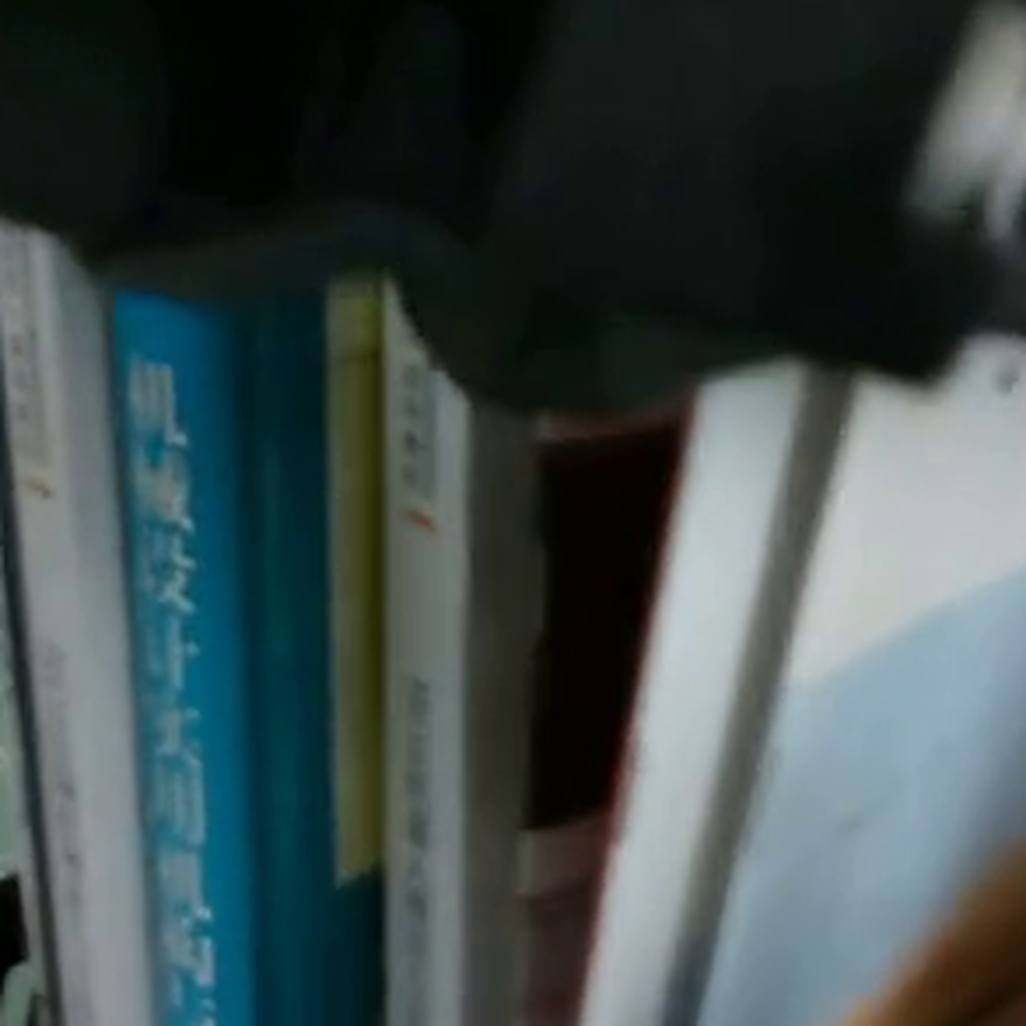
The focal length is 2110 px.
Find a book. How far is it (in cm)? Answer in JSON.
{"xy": [250, 397], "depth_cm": 25.6}
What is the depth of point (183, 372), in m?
0.25
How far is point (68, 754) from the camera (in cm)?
29.2
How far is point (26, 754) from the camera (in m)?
0.31
